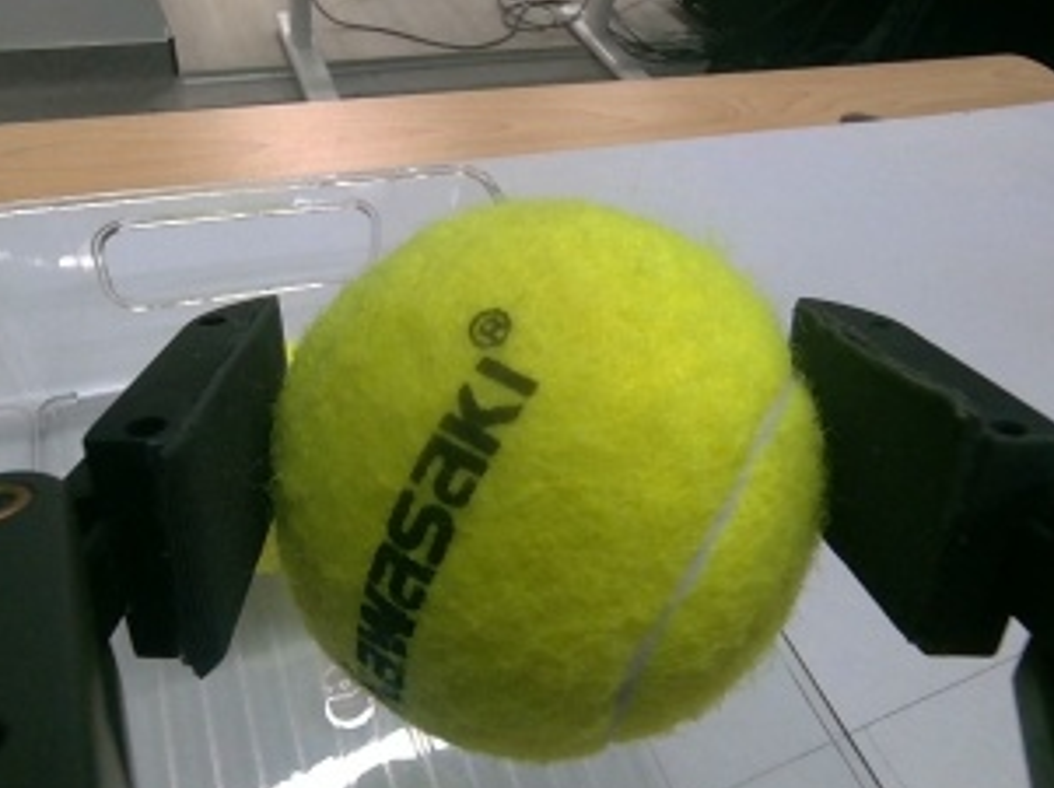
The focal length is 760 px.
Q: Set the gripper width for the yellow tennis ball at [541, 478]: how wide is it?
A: 54 mm
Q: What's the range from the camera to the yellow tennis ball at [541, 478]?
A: 61 mm
